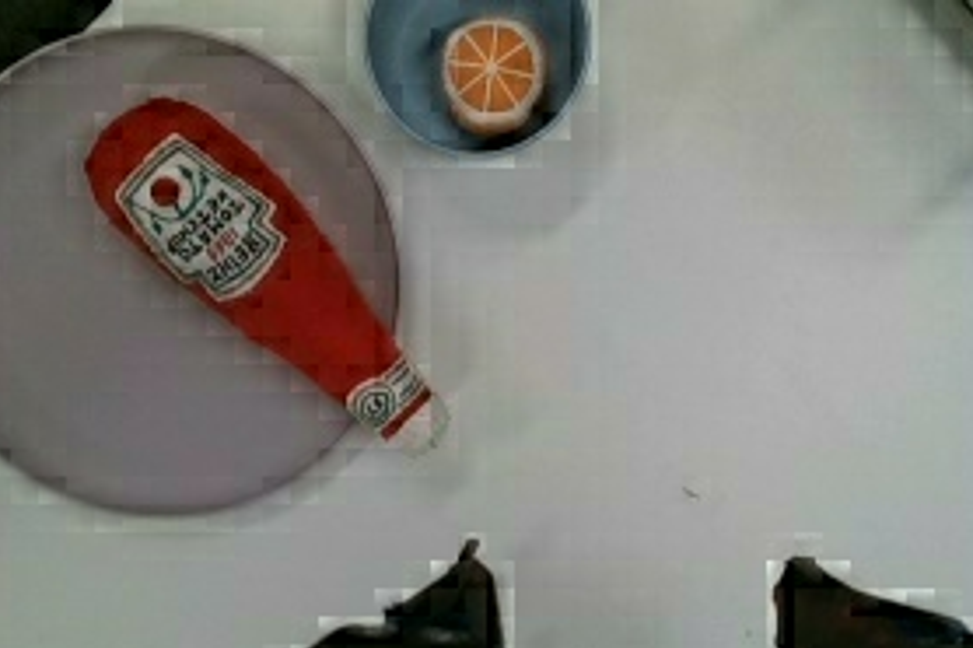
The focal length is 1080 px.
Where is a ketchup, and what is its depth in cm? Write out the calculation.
Location: (253, 264)
Opposite edges: (112, 123), (445, 423)
Size in the image = sqrt((445 - 112)^2 + (423 - 123)^2) = 448 px
Actual size: about 21.4 cm
Depth = focal length * actual size / size in the image = 1080 * 21.4 / 448 = 51.6 cm
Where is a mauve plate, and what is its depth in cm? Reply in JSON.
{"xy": [57, 383], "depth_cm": 53.1}
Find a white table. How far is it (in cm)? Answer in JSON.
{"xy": [726, 352], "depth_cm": 56.1}
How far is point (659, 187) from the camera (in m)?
0.56
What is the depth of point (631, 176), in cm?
55.5
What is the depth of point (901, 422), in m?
0.56
